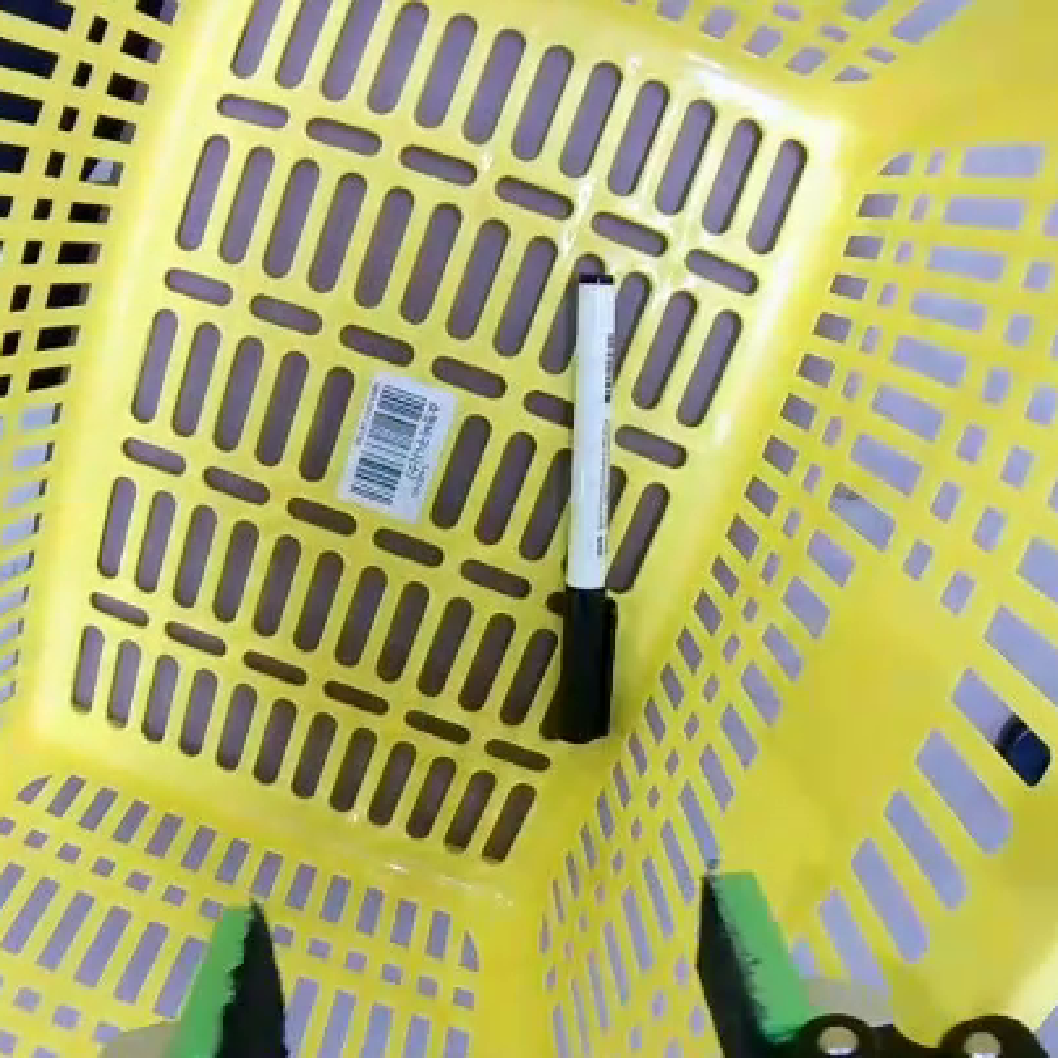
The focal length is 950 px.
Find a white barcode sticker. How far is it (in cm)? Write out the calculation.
Pixel: (394, 443)
Opposite edges: (376, 508), (418, 384)
Size in pixels = √((418 - 376)² + (508 - 384)²) = 131 px
Actual size ≈ 3.8 cm
Distance = focal length × actual size / size in pixels = 950 × 3.8 / 131 = 27.6 cm
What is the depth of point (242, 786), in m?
0.320
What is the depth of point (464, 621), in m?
0.289
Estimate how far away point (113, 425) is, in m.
0.274
